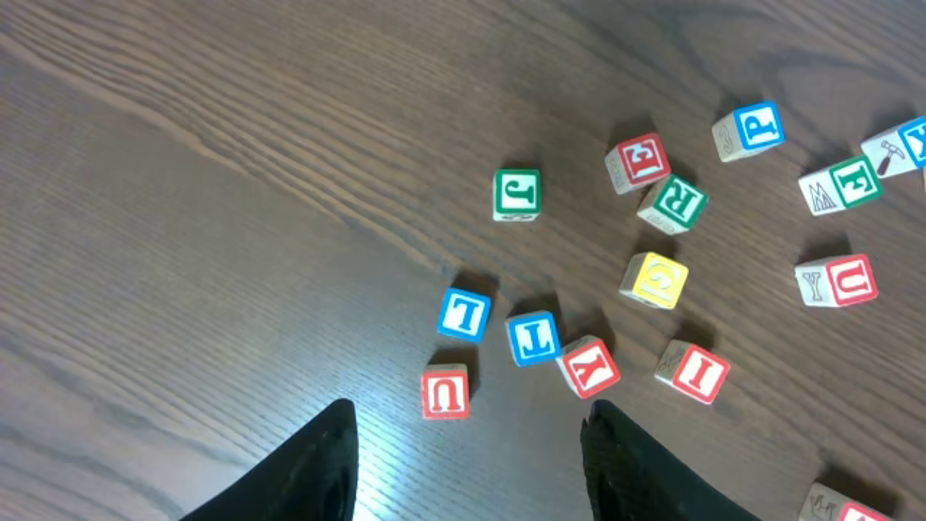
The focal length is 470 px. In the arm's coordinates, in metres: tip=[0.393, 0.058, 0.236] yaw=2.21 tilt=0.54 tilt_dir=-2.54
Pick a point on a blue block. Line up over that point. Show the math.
Blue block: pixel (468, 306)
Going straight down, the gripper lands at: (456, 337)
Offset right in the image ≈ 0.007 m
Offset up in the image ≈ 0.023 m
Image right, in the arm's axes = (cos(yaw), sin(yaw)) = (cos(2.21), sin(2.21)) = (-0.597, 0.803)
Image up, in the arm's axes = (-sin(yaw), cos(yaw)) = (-0.803, -0.597)
Move = offset right * image right + offset up * image up = 0.007 * (-0.597, 0.803) + 0.023 * (-0.803, -0.597) = (-0.023, -0.008) m
Target = tip + move = (0.393, 0.058) + (-0.023, -0.008) = (0.370, 0.050) m
Length of the move = sqrt((-0.023)^2 + (-0.008)^2) = 0.024 m
Lined up before moving (within 0.02 m)? 0.024 >= 0.02, so no
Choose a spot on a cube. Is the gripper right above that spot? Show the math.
Cube: pixel (654, 277)
Going straight down, the gripper lands at: (456, 337)
Offset right in the image ≈ 0.131 m
Offset up in the image ≈ 0.044 m
Image right, in the arm's axes = (cos(yaw), sin(yaw)) = (cos(2.21), sin(2.21)) = (-0.597, 0.803)
Image up, in the arm's axes = (-sin(yaw), cos(yaw)) = (-0.803, -0.597)
Move = offset right * image right + offset up * image up = 0.131 * (-0.597, 0.803) + 0.044 * (-0.803, -0.597) = (-0.114, 0.079) m
Target = tip + move = (0.393, 0.058) + (-0.114, 0.079) = (0.279, 0.137) m
Length of the move = sqrt((-0.114)^2 + 0.079^2) = 0.139 m
Lined up (within 0.02 m)? 0.139 >= 0.02, so no
